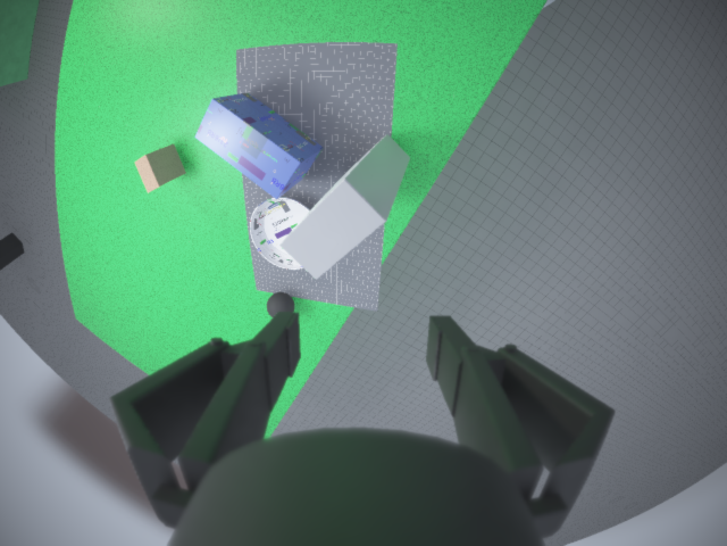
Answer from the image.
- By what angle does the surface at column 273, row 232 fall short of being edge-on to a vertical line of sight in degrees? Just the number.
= 89
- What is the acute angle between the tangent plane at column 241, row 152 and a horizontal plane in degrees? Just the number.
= 0
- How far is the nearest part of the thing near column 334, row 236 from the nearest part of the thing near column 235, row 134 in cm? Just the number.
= 5
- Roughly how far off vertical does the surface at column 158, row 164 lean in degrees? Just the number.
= 0
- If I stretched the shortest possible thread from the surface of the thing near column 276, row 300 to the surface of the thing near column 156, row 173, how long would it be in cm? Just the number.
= 29
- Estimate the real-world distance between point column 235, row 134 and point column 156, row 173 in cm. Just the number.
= 21
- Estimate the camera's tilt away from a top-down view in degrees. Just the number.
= 34
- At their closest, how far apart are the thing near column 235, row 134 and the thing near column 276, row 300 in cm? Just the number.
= 23
